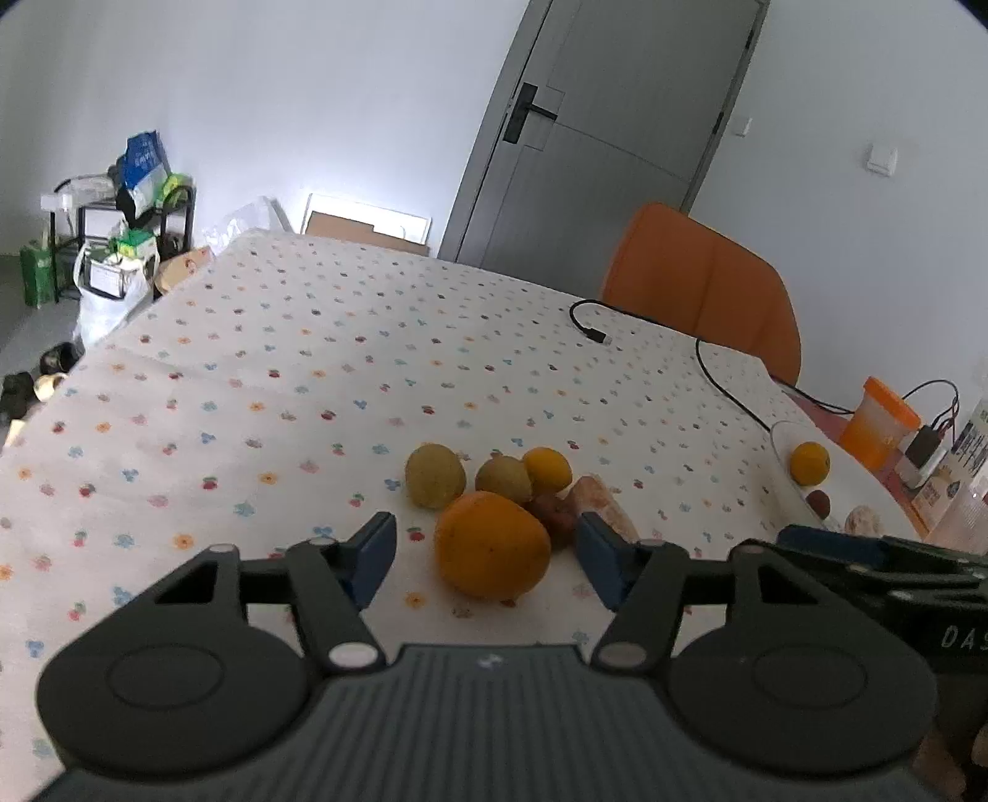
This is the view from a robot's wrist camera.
For an observer way out past the orange-lidded jar and the orange at (492, 549), facing the camera, which would be the background object, the orange at (492, 549) or the orange-lidded jar? Answer in JSON.
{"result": "the orange"}

If the orange-lidded jar and the orange at (492, 549) are sorted by x with reverse=True, which ends up last, the orange at (492, 549) or the orange-lidded jar? Answer in JSON.
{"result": "the orange"}

Say someone nudges the white plate at (849, 483) straight toward the middle of the picture. Would it slide left or right? Answer in JSON.
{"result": "left"}

For a loop over y counting down from height-1 in top-left-origin pixel coordinates, which is reached first, the orange at (492, 549) or the orange-lidded jar? Answer in JSON.
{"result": "the orange"}

With view-space z negative in front of the camera, would the orange at (492, 549) or the orange-lidded jar have a z of smaller magnitude? Answer the orange at (492, 549) or the orange-lidded jar. Answer in JSON.
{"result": "the orange"}

Rotating the picture 90 degrees counterclockwise, which would sit farther right, the orange at (492, 549) or the orange-lidded jar? Answer in JSON.
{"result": "the orange"}

